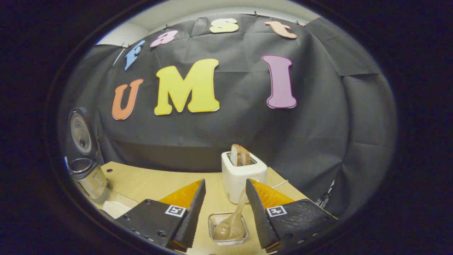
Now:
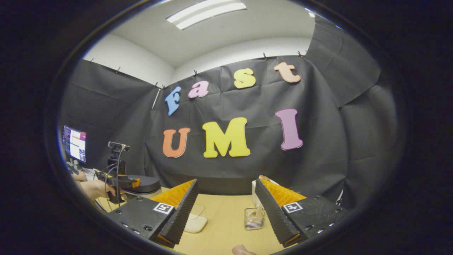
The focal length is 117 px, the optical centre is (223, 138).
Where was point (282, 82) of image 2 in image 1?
[273, 34]
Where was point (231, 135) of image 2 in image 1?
[193, 81]
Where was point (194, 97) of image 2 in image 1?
[155, 45]
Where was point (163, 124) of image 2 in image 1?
[116, 81]
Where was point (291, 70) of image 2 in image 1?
[286, 28]
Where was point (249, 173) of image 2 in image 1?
[216, 139]
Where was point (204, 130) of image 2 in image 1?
[158, 77]
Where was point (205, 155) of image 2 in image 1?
[156, 111]
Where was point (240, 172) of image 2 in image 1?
[203, 137]
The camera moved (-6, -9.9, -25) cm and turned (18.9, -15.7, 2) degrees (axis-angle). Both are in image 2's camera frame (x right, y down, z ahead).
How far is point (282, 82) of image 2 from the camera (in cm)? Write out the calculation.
Match in image 1: (273, 34)
Lens distortion: too large to triangulate
Depth by eye ≈ 76.3 cm
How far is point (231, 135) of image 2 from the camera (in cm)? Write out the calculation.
Match in image 1: (193, 81)
Lens distortion: too large to triangulate
Depth by eye ≈ 82.6 cm
